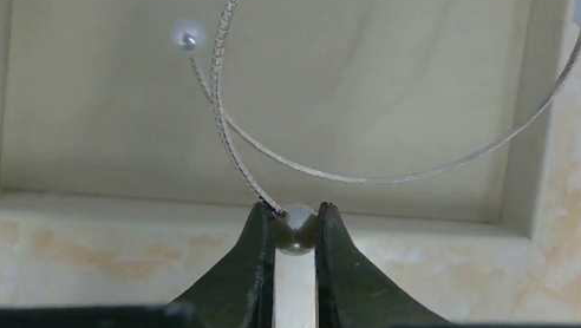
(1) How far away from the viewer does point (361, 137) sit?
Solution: The depth is 228 mm.
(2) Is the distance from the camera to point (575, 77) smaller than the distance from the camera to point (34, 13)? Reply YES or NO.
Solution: NO
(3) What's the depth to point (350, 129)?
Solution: 226 mm or so.
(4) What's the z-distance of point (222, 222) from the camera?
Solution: I'd estimate 219 mm.
